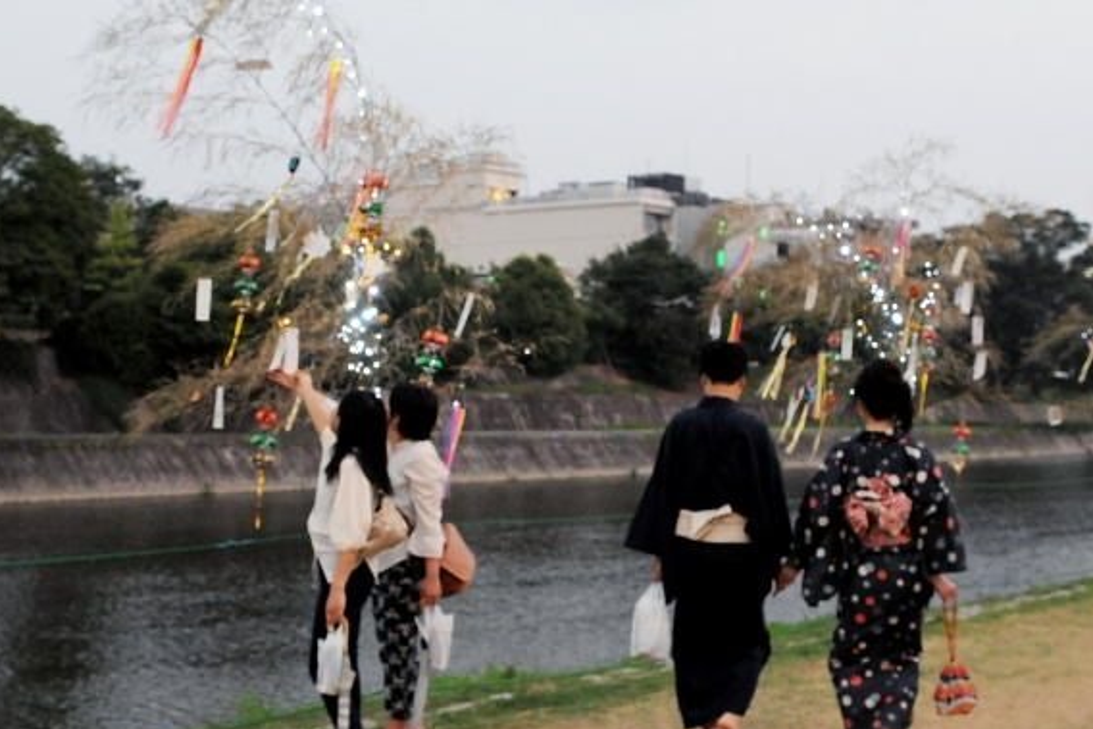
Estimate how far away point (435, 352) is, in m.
8.672
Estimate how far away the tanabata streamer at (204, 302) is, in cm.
998.8
